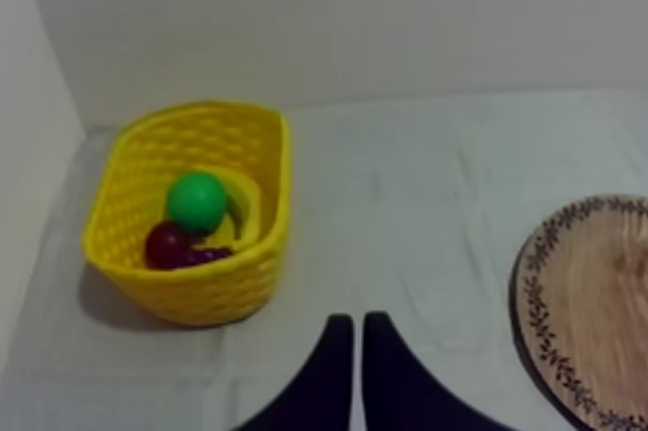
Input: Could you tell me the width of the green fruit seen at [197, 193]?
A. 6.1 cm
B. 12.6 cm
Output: A. 6.1 cm
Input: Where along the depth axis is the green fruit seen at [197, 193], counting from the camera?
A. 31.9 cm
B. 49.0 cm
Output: B. 49.0 cm
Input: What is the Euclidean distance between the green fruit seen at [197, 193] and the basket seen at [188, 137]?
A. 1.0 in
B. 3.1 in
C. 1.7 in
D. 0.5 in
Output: B. 3.1 in
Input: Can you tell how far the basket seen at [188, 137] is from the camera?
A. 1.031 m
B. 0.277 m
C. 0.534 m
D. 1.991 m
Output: C. 0.534 m
